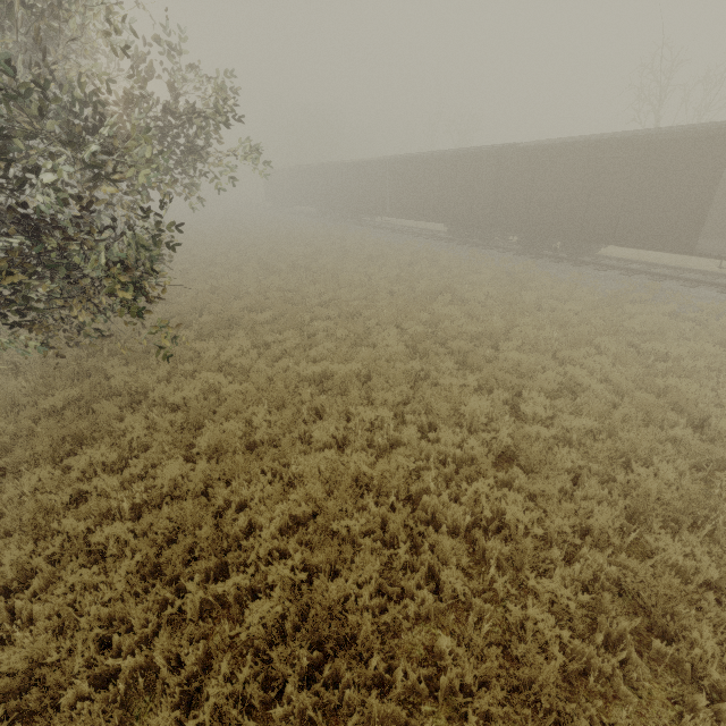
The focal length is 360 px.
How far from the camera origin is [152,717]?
3367mm

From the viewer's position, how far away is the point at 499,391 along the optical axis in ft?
25.3

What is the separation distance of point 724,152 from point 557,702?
15.1 metres

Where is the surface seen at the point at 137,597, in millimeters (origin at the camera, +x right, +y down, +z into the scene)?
(-2850, 2964, 4594)

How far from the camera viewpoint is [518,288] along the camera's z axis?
1444 centimetres

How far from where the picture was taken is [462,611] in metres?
4.37

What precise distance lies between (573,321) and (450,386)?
540 centimetres

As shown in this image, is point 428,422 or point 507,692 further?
point 428,422

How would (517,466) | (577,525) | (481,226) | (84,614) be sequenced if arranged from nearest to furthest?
(84,614)
(577,525)
(517,466)
(481,226)

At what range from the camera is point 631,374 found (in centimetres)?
830

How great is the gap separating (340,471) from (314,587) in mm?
1930

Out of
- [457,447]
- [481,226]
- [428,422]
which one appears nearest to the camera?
[457,447]

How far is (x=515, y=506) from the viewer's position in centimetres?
495

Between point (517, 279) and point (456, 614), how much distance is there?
1429 cm

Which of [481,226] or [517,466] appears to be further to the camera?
[481,226]

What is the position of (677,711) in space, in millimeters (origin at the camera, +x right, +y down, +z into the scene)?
(3042, 3371, 3508)

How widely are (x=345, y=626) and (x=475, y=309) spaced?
10.5m

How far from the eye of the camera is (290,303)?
13.8 meters

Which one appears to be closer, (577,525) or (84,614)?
(84,614)

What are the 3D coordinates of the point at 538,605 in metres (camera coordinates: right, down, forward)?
(1.96, 2.71, 4.07)

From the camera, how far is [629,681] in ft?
12.2

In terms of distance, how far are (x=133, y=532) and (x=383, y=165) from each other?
1015 inches

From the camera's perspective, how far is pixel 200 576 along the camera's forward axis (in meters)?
4.54
